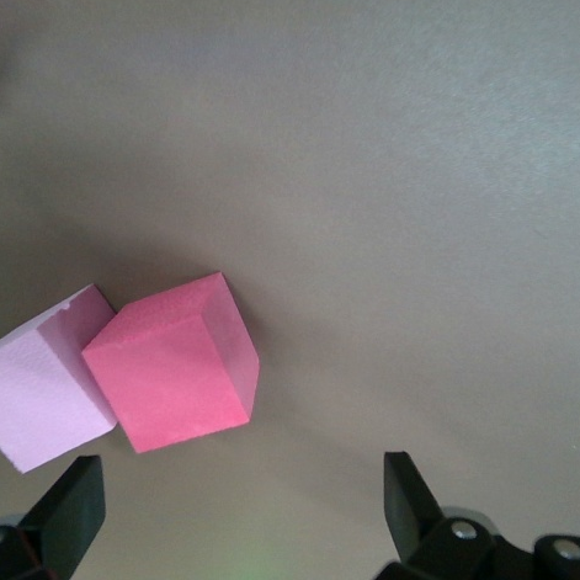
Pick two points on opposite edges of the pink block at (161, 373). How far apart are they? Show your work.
Physical span ≈ 7.8 cm
Edges: (106, 395), (250, 340)
Span in pixels = √((250 − 106)² + (395 − 340)²) = 154 px
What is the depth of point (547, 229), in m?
0.244
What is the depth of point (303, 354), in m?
0.274
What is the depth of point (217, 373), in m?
0.216
